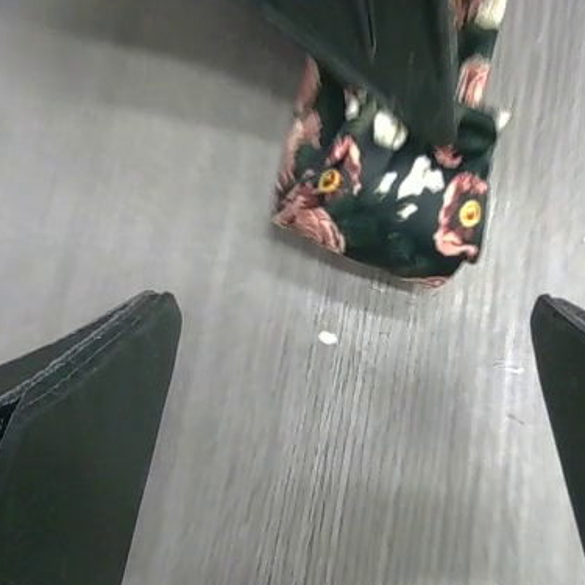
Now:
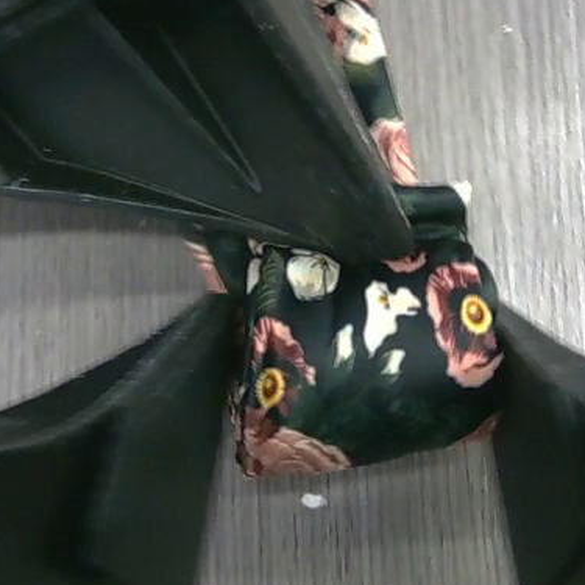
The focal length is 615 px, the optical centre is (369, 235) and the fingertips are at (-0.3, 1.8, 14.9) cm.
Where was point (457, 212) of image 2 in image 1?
[491, 132]
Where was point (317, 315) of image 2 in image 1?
[380, 155]
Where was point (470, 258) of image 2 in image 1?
[485, 178]
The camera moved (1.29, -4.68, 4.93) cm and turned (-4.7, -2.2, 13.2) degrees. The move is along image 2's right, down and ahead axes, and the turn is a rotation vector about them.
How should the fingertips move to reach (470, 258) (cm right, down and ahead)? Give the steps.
Same point in image 1: (485, 178)
Lens distortion: small
With the camera's turn undone = (485, 178) rotated by (4.7, 2.2, -13.2) degrees = (489, 98)
Parallax in y = 98 - 258 = -160 px
Pixels from centre = 98 - 235 = -137 px
Depth = (focal length * move down - pixels from centre * move ahead) / parallax = (615 * (-4.68) - (-137) * 4.93) / (-160) = (-2878.2 - (-675.41)) / (-160) = -2202.79 / (-160) = 13.8 cm
Right of the camera = (x - centre x) * depth / focal length = (470 - 369) * 13.8 / 615 = 2.3 cm
Down from the camera = (y - centre y) * depth / focal length = (258 - 235) * 13.8 / 615 = 0.5 cm
Offset = (right, down, depth) - fingertips = (2.3, 0.5, 13.8) - (-0.3, 1.8, 14.9) = (2.6, -1.3, -1.1) cm
Between the fingers? maybe
